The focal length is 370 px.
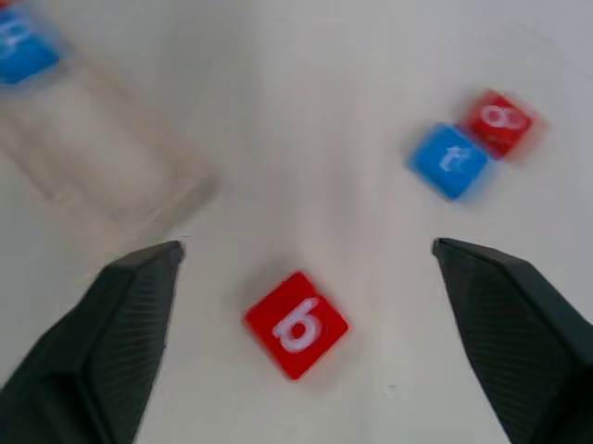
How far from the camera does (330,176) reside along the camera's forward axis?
198 millimetres

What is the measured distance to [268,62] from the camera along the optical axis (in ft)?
0.723

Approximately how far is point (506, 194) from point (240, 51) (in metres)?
0.175

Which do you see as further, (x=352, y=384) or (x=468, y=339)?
(x=352, y=384)

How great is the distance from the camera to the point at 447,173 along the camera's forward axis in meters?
0.195

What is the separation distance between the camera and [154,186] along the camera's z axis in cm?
18.6

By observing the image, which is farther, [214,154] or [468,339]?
[214,154]

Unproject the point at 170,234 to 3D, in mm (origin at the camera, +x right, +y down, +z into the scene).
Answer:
(-59, 6, 178)

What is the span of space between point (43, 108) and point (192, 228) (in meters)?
0.112

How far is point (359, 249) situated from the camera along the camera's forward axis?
0.605ft

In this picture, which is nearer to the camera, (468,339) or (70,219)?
(468,339)

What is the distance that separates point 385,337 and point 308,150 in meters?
0.105

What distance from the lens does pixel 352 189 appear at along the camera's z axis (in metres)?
0.196

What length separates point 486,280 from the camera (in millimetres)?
78

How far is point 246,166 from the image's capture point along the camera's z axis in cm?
19.5

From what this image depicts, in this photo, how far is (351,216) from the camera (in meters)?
0.191

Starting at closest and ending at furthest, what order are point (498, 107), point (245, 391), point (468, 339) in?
point (468, 339) → point (245, 391) → point (498, 107)

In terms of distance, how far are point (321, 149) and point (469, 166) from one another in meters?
0.080

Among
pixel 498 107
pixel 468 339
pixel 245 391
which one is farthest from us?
pixel 498 107

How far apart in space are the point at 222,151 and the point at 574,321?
169mm

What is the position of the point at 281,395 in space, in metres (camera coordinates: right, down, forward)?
(-0.004, 0.074, 0.154)

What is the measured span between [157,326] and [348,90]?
0.182m

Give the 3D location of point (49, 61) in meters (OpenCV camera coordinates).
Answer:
(-0.139, -0.092, 0.207)
